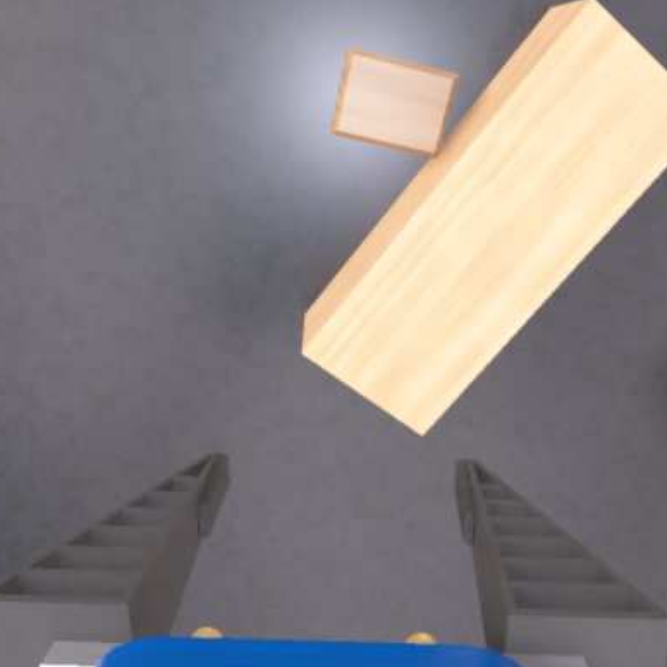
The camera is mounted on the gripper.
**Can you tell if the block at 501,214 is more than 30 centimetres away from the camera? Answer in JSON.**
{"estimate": false}

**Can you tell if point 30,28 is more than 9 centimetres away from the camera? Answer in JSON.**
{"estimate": true}

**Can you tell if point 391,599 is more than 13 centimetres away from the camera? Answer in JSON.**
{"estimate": true}

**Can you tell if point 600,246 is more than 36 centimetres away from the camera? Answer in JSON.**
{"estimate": false}

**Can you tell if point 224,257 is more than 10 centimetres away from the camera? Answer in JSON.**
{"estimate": true}

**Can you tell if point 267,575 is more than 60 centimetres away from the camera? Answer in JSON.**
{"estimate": false}

